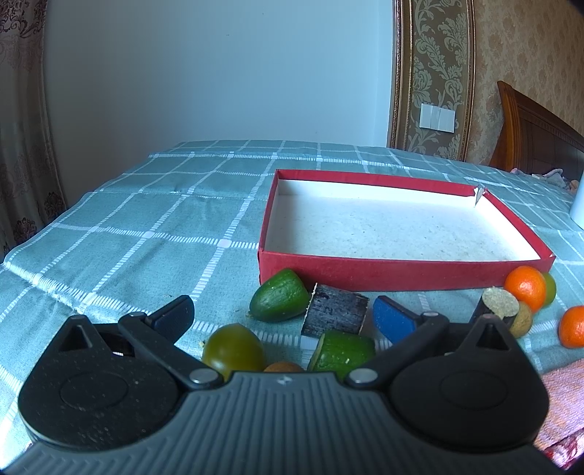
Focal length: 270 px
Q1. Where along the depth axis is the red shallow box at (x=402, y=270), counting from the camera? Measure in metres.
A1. 0.184

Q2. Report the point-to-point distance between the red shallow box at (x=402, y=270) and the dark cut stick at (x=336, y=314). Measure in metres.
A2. 0.069

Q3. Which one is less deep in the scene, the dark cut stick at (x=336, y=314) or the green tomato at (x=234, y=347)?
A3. green tomato

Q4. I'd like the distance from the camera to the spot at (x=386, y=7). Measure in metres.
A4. 0.626

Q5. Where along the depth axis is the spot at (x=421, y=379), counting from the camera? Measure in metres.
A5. 0.054

